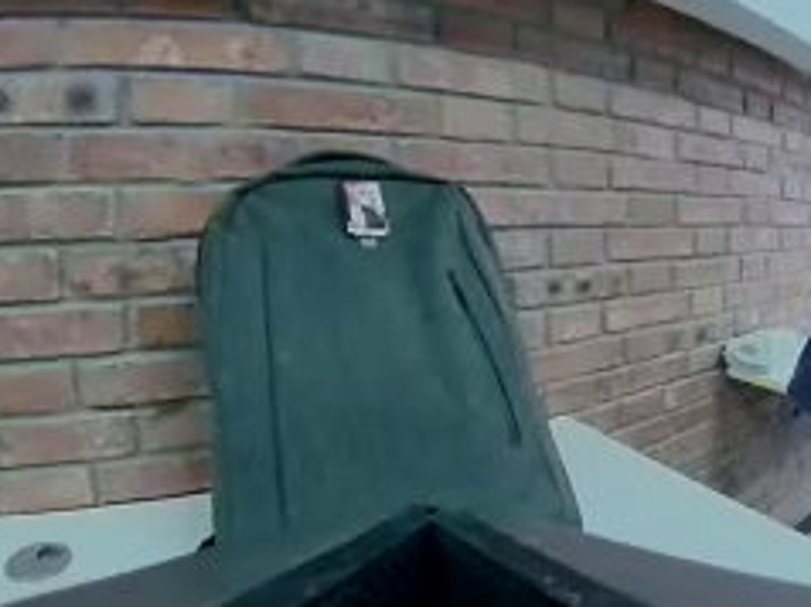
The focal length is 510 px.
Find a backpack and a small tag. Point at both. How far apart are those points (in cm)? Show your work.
Backpack: at (369, 380), depth ≈ 37.7 cm
Small tag: at (362, 199), depth ≈ 50.8 cm
Offset in the image plane ≈ 15.3 cm
Depth offset = 50.8 - 37.7 = 13.1 cm
Straight-line distance = sqrt(offset in the image plane^2 + depth offset^2) = sqrt(15.3^2 + 13.1^2) = 20.1 cm
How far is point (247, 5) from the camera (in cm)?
50.4
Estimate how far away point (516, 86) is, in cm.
67.0
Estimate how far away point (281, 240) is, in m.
0.455
